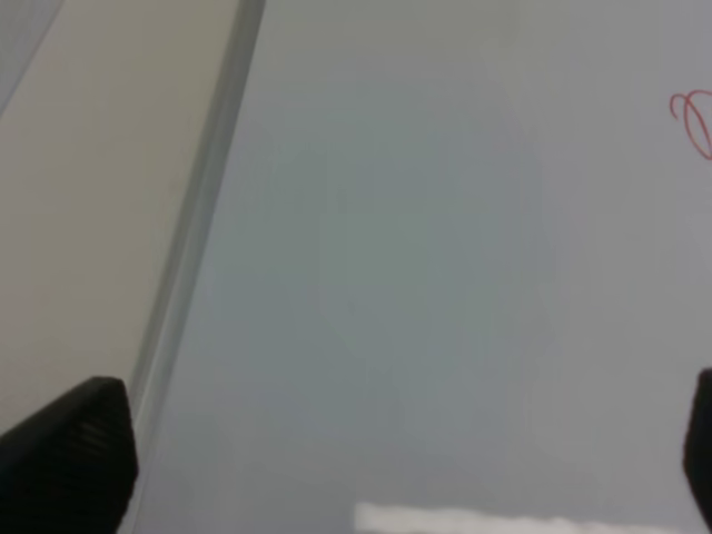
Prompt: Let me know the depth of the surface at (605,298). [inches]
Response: 16.0 in.

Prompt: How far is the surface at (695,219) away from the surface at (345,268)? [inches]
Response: 8.8 in.

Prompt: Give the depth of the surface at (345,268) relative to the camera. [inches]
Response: 16.6 in.

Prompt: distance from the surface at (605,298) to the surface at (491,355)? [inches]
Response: 3.2 in.

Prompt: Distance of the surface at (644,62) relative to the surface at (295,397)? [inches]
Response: 13.7 in.

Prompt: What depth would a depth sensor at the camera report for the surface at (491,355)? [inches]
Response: 15.3 in.

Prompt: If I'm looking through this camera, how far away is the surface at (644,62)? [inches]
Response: 19.5 in.

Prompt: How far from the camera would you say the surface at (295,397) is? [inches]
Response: 15.0 in.

